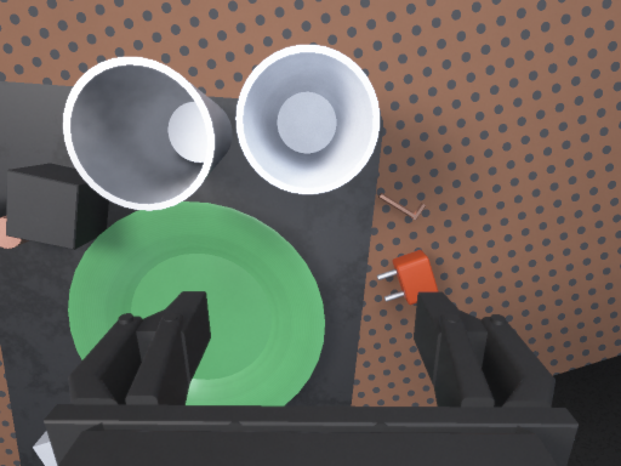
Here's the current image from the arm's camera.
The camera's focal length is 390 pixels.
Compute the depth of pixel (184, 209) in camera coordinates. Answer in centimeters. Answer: about 27.4 cm
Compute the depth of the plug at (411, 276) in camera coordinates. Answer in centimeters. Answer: about 28.4 cm
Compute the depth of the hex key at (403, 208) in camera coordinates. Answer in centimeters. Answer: about 28.7 cm
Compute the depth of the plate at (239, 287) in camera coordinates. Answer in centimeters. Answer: about 30.2 cm
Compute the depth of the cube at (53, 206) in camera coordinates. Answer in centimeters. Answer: about 24.3 cm
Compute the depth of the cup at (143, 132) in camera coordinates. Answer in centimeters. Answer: about 23.6 cm
